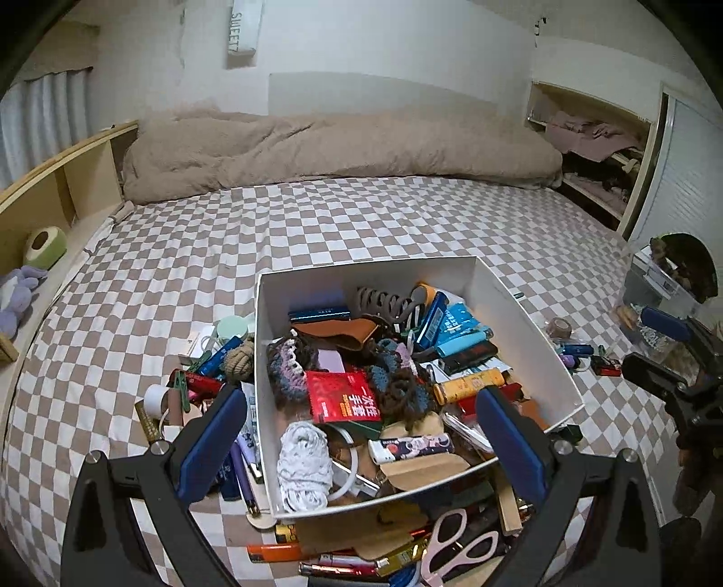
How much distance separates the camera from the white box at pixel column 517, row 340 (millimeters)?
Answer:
Maybe 316 mm.
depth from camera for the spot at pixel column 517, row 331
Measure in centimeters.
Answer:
Maybe 31.5 cm.
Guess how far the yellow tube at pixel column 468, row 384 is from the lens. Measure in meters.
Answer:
The depth is 0.258 m.
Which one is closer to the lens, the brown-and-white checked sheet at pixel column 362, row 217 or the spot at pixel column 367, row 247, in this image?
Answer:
The spot at pixel column 367, row 247 is nearer.
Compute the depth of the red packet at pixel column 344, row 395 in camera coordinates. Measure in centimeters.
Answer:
Around 25.5 cm.
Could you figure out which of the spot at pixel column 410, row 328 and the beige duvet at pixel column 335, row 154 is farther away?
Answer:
I'd go with the beige duvet at pixel column 335, row 154.
